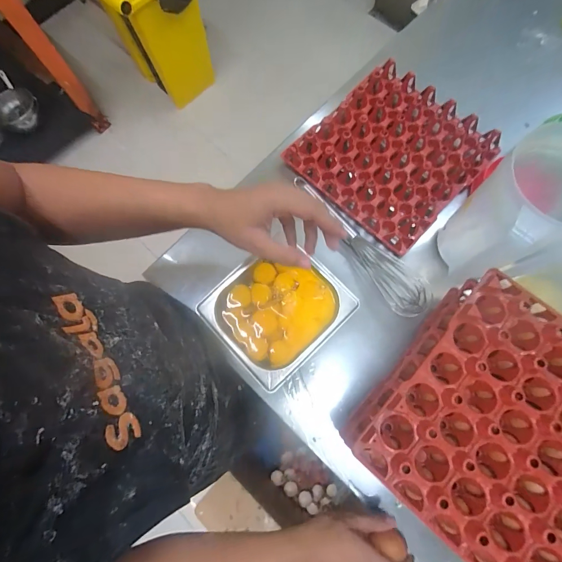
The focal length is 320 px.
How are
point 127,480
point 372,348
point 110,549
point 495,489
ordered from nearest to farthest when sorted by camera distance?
point 110,549, point 127,480, point 495,489, point 372,348

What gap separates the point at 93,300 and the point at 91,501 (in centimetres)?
14.0

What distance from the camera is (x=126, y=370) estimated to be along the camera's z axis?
0.855 ft

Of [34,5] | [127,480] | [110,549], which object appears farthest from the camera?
[34,5]

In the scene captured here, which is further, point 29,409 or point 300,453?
point 300,453

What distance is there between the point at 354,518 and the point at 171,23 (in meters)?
1.723

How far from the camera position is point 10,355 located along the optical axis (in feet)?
0.544

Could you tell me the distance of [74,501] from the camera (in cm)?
17.8

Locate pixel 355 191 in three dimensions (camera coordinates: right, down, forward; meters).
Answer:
(0.133, -0.161, 0.572)

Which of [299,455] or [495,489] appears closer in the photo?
[495,489]

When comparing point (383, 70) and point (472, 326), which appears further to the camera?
point (383, 70)

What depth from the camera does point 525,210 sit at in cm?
33.8

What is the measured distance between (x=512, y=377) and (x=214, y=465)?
410mm

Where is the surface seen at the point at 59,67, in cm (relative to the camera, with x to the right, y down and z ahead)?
(-89.9, -86.7, 130.1)

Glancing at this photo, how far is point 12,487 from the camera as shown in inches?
5.88

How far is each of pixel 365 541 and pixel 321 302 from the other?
1.039ft

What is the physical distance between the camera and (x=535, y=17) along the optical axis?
666 millimetres

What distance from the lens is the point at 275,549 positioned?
1.303 ft

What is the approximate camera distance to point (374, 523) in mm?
434

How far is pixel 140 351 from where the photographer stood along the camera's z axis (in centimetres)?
28.4

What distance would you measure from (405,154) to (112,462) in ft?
1.983

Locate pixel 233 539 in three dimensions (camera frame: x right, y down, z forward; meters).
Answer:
(-0.058, 0.320, 0.397)

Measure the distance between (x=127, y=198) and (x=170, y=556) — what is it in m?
0.389
